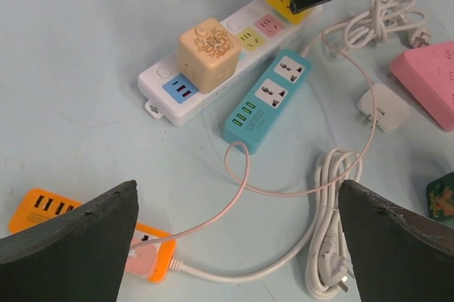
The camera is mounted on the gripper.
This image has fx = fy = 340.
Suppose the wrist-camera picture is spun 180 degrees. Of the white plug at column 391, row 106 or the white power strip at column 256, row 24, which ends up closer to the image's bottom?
the white power strip
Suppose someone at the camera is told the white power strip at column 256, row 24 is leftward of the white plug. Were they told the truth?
yes
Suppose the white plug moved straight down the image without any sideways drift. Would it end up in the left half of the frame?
no
